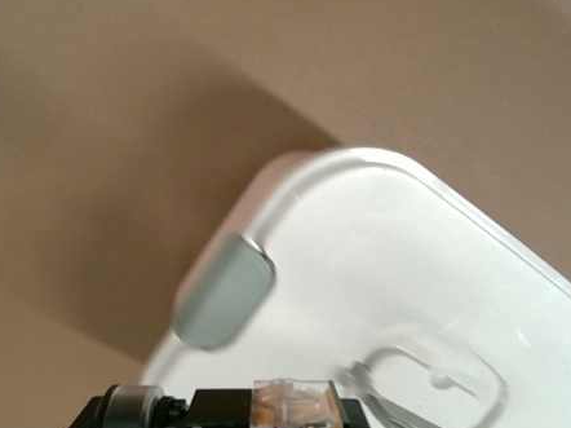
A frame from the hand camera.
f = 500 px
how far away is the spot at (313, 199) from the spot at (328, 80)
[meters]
0.170 meters

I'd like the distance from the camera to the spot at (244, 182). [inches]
16.2 inches

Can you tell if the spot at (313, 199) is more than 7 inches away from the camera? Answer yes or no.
yes

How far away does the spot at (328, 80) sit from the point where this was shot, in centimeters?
40.3 centimeters

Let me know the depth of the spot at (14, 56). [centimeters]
34.7 centimeters

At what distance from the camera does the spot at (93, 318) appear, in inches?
16.3 inches

